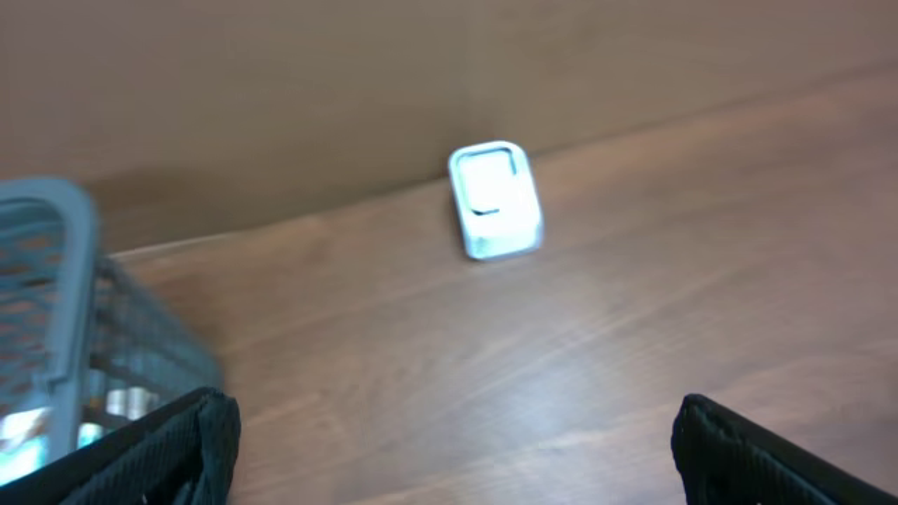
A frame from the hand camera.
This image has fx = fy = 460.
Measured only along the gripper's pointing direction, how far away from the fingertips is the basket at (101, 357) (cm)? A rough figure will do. 18
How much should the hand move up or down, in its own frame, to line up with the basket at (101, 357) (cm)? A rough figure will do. down 13
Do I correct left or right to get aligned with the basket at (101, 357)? left
